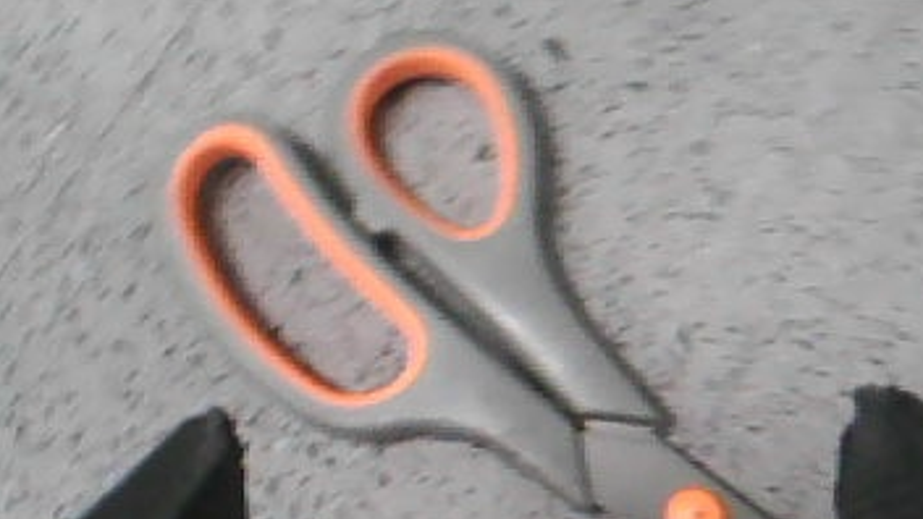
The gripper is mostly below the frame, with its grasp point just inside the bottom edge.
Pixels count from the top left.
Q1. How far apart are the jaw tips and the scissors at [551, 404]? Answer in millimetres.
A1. 115 mm from the fingertips.

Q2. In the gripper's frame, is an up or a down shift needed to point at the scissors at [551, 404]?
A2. Move down.

